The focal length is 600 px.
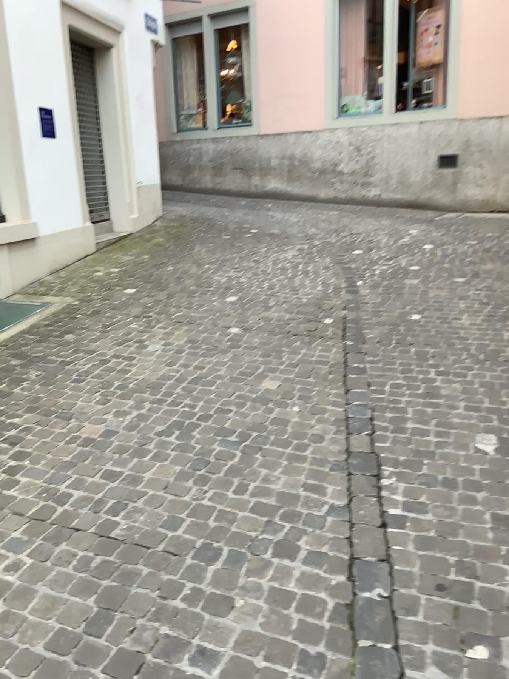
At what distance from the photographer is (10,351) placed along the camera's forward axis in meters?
4.08

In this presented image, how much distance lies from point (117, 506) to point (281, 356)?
5.81 feet

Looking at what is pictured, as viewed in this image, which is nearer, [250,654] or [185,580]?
[250,654]

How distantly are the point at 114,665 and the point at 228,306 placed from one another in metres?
3.47

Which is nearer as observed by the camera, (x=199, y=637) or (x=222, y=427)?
(x=199, y=637)

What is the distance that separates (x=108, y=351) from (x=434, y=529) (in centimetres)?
252

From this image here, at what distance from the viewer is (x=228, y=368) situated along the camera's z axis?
3.76 m

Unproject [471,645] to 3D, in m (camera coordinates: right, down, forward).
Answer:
(0.64, 0.90, 1.77)

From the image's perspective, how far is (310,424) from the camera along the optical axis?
3083 mm

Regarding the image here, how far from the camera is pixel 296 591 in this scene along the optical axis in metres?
2.01

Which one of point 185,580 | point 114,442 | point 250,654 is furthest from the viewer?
point 114,442

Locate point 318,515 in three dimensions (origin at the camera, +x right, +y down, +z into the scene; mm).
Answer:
(255, 699, 2397)

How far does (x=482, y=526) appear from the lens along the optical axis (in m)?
2.26

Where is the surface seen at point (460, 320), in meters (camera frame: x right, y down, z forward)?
(1.50, -0.14, 4.42)

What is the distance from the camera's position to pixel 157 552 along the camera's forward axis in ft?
7.15

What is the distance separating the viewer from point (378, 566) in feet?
6.93

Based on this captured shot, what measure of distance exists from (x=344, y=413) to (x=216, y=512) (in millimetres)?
1052

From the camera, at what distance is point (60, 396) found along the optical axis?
11.2 feet

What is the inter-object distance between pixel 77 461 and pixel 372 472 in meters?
1.33

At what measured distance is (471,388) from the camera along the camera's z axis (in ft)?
11.1

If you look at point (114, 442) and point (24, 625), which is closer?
point (24, 625)

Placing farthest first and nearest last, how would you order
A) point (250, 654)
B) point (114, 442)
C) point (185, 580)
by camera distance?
point (114, 442) → point (185, 580) → point (250, 654)

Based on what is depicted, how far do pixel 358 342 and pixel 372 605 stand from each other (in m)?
2.38
